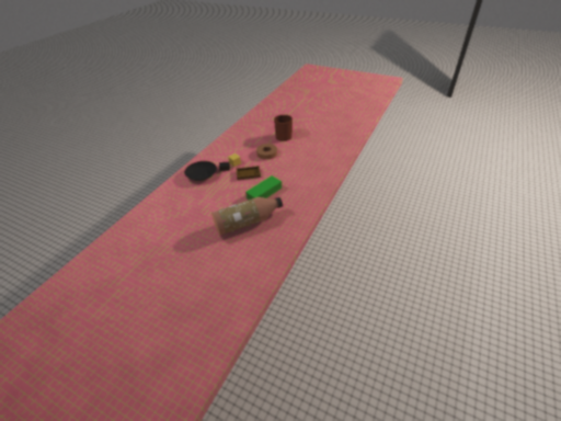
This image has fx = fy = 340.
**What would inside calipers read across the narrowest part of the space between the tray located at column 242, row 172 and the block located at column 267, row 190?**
~44 mm.

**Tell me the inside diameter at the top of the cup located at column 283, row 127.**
~59 mm.

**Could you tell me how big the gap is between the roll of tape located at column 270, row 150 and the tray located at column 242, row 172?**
~54 mm.

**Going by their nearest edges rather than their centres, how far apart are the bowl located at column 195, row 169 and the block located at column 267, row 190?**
~145 mm.

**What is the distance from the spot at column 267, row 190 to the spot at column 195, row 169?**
~284 mm.

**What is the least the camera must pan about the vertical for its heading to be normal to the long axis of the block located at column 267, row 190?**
~45 degrees.

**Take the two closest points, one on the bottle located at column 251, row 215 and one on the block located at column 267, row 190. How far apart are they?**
~20 mm.

